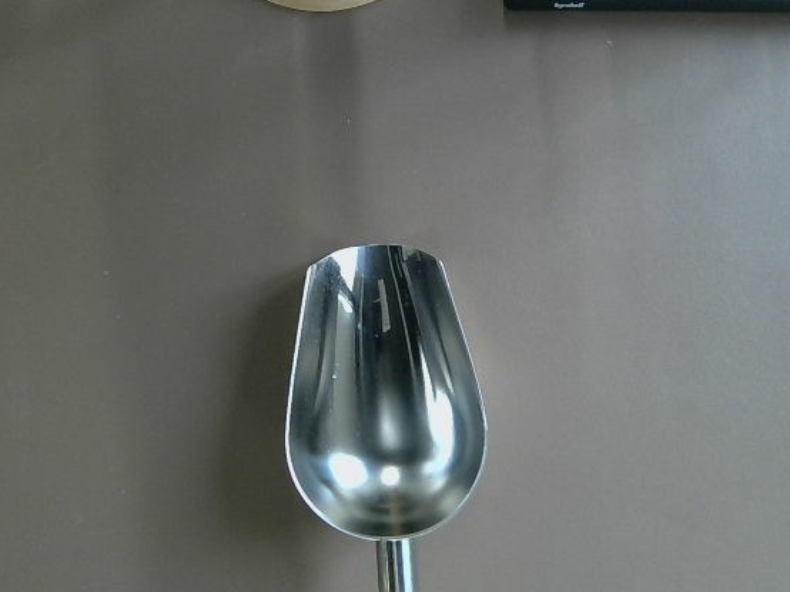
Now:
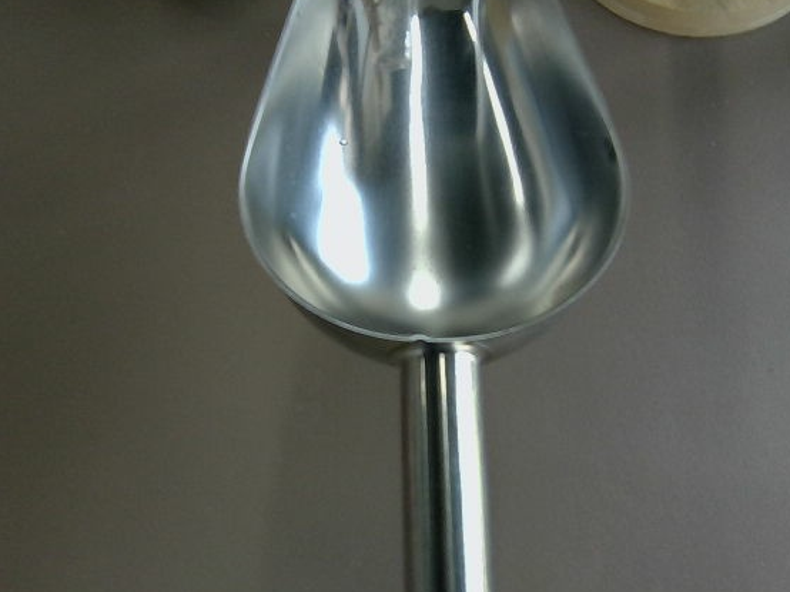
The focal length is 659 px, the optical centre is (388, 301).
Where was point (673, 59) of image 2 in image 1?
[308, 38]
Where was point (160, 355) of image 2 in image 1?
out of view
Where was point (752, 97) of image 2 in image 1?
[378, 71]
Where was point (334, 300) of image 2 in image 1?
moved
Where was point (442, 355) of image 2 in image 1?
moved
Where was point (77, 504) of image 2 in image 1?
out of view
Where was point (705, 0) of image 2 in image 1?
out of view
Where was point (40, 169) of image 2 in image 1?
out of view
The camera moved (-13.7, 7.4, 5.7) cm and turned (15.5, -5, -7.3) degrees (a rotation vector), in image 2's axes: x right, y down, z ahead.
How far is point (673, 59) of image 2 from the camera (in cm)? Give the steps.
In image 1: (308, 38)
Lens distortion: small
Corrected for the turn = (308, 38) rotated by (-15.5, 5, 7.3) degrees = (390, 225)
Parallax in x = 390 - 673 = -283 px
Pixels from centre = 390 - 388 = 2 px
Depth = (focal length × move right - pixels from centre × move ahead) / parallax = (659 × (-13.7) - 2 × 5.7) / (-283) = (-9028.3 - 11.4) / (-283) = -9039.7 / (-283) = 31.9 cm
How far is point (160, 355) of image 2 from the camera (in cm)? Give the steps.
In image 1: out of view, so can't triangulate
Depth ≈ 29.7 cm
